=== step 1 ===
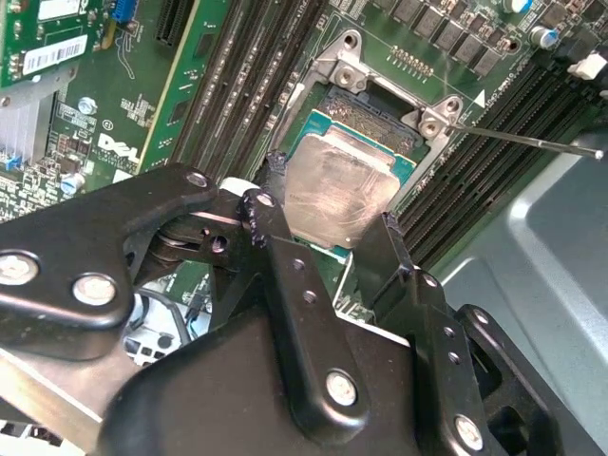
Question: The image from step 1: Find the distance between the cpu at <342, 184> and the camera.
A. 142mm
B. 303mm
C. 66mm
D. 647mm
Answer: A

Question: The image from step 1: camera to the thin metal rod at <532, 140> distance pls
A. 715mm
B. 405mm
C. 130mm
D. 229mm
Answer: C

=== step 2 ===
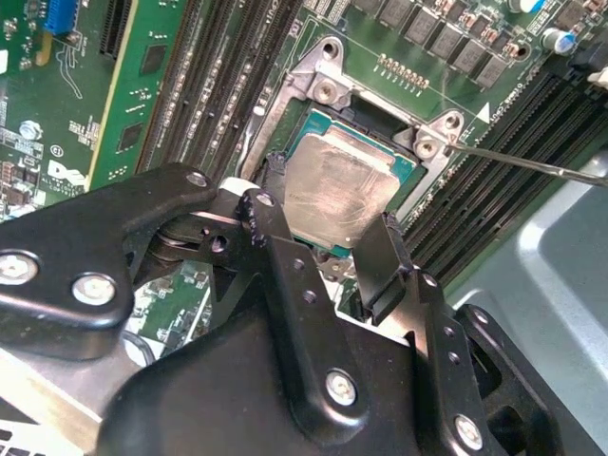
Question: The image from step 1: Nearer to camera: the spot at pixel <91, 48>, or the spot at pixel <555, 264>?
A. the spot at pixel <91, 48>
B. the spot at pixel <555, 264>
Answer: A

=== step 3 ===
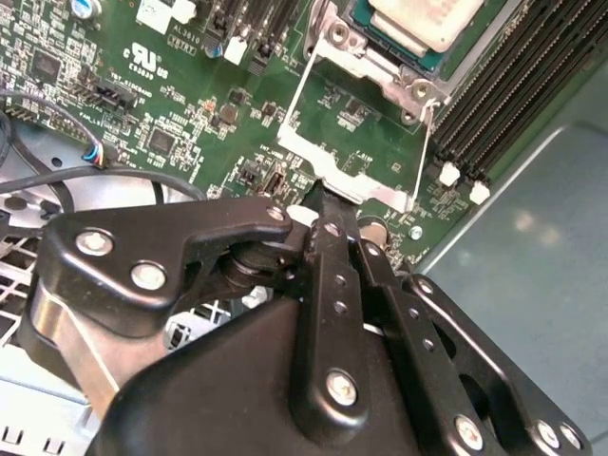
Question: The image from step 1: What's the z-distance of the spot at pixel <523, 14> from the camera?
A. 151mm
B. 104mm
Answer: A

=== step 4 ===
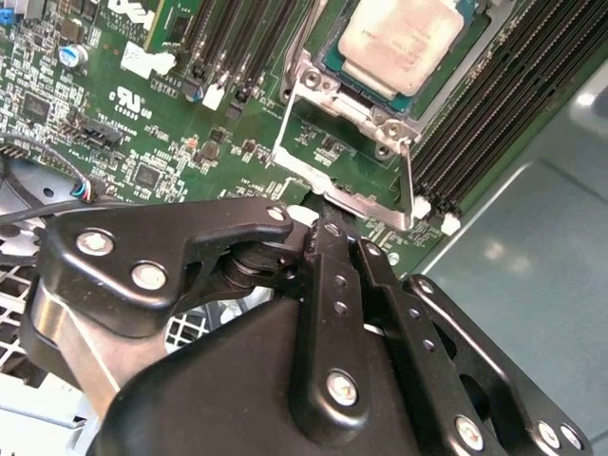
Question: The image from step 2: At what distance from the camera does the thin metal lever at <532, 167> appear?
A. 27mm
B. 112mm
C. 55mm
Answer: B

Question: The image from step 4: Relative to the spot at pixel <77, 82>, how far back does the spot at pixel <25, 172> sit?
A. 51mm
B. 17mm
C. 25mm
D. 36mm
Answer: D

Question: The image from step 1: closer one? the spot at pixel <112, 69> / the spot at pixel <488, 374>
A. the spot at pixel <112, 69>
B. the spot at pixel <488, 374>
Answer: B

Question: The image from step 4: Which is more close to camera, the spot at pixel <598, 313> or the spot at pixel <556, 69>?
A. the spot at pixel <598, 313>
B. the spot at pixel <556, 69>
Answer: A

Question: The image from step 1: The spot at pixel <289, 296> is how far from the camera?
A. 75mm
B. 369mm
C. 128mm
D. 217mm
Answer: A

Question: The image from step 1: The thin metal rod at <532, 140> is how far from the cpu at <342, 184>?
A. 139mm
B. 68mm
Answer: B

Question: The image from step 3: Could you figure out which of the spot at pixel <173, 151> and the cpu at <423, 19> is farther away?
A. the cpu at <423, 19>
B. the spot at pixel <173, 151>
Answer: B

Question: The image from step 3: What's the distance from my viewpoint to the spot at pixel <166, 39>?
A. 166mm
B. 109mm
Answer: A

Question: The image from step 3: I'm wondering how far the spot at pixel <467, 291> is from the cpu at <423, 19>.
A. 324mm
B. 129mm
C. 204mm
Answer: B

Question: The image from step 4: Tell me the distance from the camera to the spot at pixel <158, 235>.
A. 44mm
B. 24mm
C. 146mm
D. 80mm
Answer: D

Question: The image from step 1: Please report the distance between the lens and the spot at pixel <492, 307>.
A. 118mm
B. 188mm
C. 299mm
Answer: B

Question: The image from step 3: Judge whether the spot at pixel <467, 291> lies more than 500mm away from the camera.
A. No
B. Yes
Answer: A

